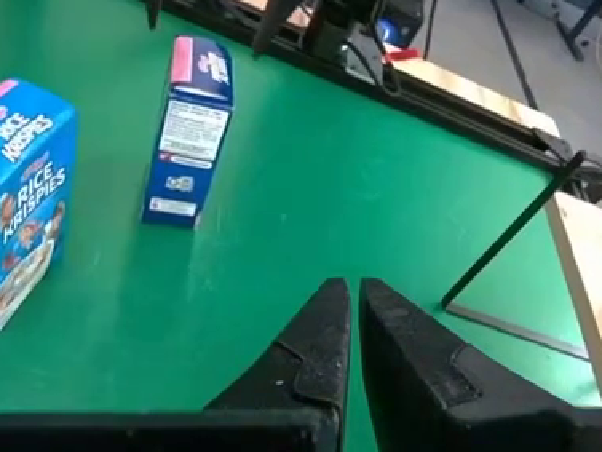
distance the spot at pixel x=163, y=337 and the spot at pixel x=320, y=82
[A] 408 mm [B] 646 mm
-> A
camera to the spot at pixel x=427, y=154 distance pls
[A] 343 mm [B] 618 mm
-> B
Can you measure the spot at pixel x=163, y=181 to the spot at pixel x=427, y=154?
[A] 210 mm [B] 356 mm
-> B
camera to the spot at pixel x=320, y=82 distance pls
[A] 418 mm [B] 989 mm [C] 643 mm
-> C
Who's closer to the camera, the spot at pixel x=163, y=181 or the spot at pixel x=253, y=61?
[A] the spot at pixel x=253, y=61 [B] the spot at pixel x=163, y=181
-> B
Tell me the distance from the viewpoint to the spot at pixel x=163, y=337.
[A] 641 mm [B] 343 mm
-> B
distance from the spot at pixel x=296, y=361 to the spot at pixel x=216, y=257?
[A] 204 mm [B] 74 mm [C] 338 mm [D] 123 mm
-> C
Need depth of the spot at pixel x=296, y=361 from the camera.
[A] 70 mm [B] 37 mm
-> A
